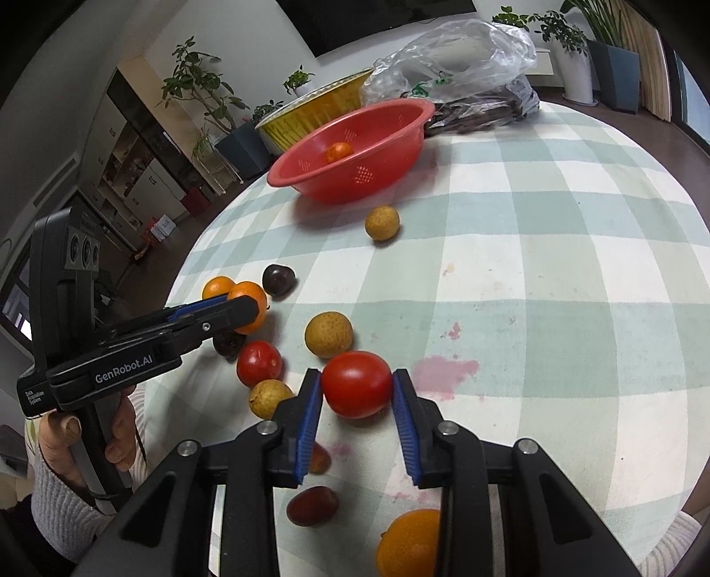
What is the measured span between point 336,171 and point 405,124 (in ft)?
0.506

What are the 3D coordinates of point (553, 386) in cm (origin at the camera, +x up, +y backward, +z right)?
(-3.7, -9.9, 9.2)

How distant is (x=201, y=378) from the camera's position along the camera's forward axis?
0.691ft

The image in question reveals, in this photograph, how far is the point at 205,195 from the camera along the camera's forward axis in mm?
2697

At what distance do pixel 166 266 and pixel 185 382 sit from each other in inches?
110.58

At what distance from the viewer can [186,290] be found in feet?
1.112

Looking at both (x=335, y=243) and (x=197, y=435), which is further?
(x=335, y=243)

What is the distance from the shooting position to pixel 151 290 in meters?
2.198

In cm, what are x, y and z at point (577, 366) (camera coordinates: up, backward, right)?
(-2.8, -9.6, 10.7)

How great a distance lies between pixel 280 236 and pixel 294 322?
0.435 feet

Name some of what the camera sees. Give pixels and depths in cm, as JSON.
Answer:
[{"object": "tan fruit", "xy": [329, 334], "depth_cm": 14.8}, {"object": "tomato", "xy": [356, 384], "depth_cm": 10.9}]

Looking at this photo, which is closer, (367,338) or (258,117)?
(367,338)

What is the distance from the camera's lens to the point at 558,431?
0.283ft

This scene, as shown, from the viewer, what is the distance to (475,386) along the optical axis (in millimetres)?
118

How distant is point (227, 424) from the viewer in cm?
16.8

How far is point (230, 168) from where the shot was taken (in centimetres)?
237.8

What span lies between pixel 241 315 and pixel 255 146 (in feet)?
8.721

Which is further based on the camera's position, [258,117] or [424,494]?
[258,117]
